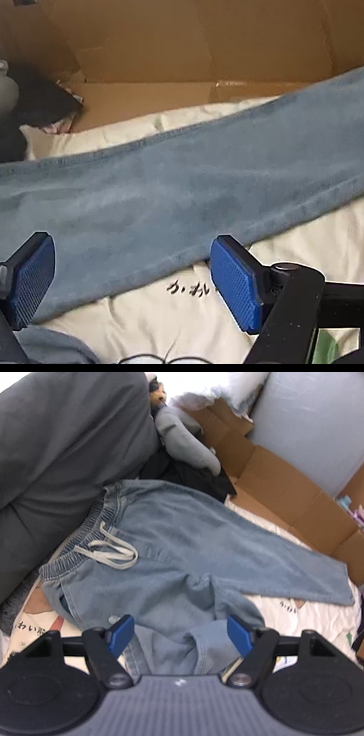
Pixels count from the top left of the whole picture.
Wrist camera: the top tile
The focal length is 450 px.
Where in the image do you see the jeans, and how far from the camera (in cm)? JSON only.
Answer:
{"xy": [176, 173], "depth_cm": 65.8}

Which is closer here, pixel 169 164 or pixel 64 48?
pixel 169 164

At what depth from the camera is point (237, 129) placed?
674mm

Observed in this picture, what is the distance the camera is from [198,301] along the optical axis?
0.536 metres

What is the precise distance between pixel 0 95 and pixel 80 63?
185 millimetres

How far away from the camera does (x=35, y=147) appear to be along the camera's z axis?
2.490ft

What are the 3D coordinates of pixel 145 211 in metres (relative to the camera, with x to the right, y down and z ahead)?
(-0.050, 0.042, 0.630)

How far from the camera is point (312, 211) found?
556 millimetres

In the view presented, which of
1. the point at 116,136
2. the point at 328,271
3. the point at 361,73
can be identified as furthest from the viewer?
the point at 116,136

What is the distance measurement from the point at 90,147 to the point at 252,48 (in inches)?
12.50

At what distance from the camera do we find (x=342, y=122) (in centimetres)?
60.6

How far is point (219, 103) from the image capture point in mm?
734

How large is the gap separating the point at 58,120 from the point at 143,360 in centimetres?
49.9

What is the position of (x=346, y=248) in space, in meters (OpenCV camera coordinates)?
(0.201, 0.084, 0.520)

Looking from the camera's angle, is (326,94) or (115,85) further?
(115,85)

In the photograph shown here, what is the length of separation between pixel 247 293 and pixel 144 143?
2.061 ft

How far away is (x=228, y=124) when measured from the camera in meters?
0.683

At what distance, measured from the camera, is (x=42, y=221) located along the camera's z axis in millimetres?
649
